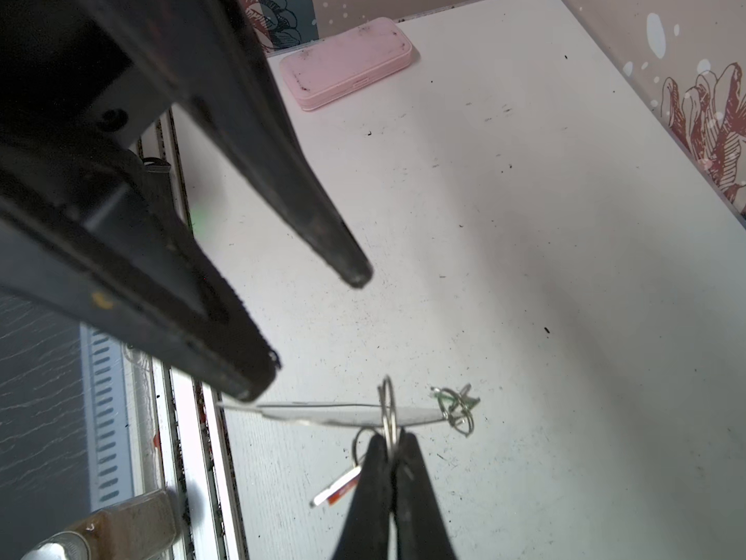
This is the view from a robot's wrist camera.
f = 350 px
Input: How wide does the pink case measure?
A. 9.5 centimetres
B. 20.5 centimetres
C. 4.4 centimetres
D. 44.5 centimetres
Output: A. 9.5 centimetres
Input: Figure out the length of the pink case.
A. 9.7 centimetres
B. 20.8 centimetres
Output: B. 20.8 centimetres
Input: which one closer to camera, the pink case or the green tag?
A. the pink case
B. the green tag
Output: B. the green tag
